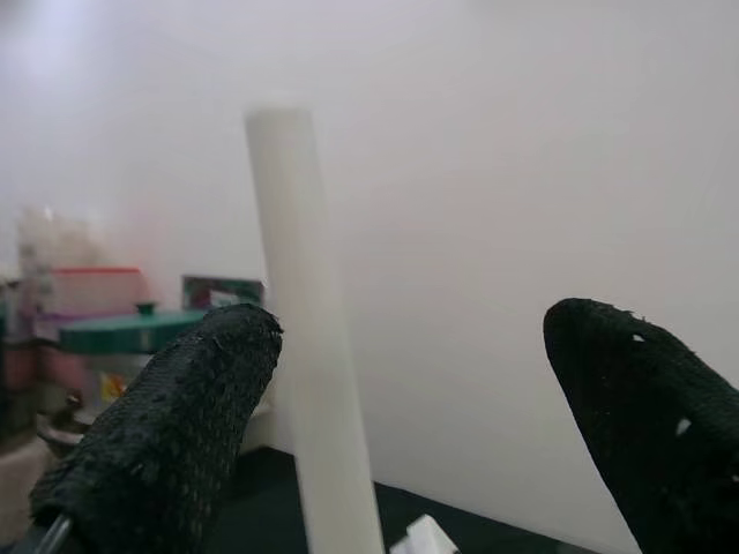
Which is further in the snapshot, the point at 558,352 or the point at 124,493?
the point at 558,352

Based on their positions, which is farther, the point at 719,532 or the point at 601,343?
the point at 601,343

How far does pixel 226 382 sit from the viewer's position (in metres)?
0.075

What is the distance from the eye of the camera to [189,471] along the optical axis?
62 mm

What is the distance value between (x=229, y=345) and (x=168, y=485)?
2.5cm

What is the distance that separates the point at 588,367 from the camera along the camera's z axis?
0.085 metres

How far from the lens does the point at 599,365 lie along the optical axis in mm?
82

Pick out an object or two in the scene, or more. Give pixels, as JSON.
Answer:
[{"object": "leg", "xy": [311, 346]}]

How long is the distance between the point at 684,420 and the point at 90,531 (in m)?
0.075

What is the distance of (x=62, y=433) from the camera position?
2.855ft

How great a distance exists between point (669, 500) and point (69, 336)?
3.389 feet

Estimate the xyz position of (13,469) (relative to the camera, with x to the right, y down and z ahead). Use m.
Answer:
(-0.757, 0.409, 0.977)

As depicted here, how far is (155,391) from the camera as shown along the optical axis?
6.4 cm

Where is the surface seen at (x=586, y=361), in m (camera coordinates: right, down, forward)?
(0.039, 0.016, 0.086)

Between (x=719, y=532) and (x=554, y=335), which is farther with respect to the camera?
(x=554, y=335)

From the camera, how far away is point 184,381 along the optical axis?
0.067m

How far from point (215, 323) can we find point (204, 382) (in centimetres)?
1.7

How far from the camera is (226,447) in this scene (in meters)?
0.071
